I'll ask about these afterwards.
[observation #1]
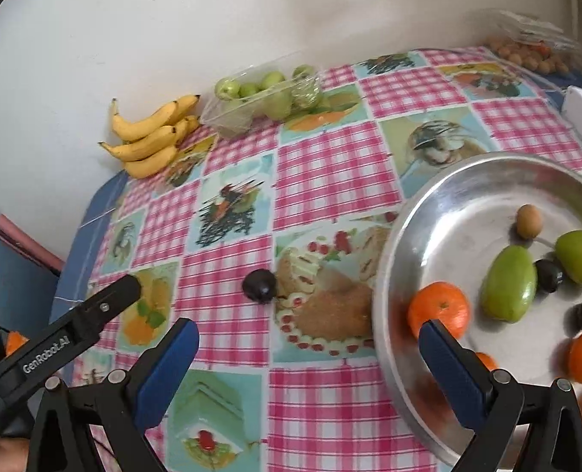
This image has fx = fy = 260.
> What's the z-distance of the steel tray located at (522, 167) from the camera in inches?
5.7 in
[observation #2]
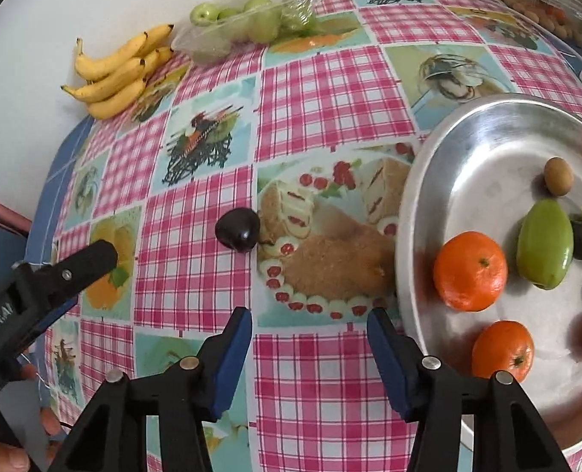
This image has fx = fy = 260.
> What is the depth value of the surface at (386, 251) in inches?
5.8 in
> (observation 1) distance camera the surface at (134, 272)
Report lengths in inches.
13.2 in
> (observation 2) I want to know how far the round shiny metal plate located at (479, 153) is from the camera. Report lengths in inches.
5.2 in
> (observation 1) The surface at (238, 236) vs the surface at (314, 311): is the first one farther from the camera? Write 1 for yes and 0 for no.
1
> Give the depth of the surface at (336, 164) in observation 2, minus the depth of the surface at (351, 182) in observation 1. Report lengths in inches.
-2.9 in
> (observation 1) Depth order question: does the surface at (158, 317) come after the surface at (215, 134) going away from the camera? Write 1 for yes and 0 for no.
0
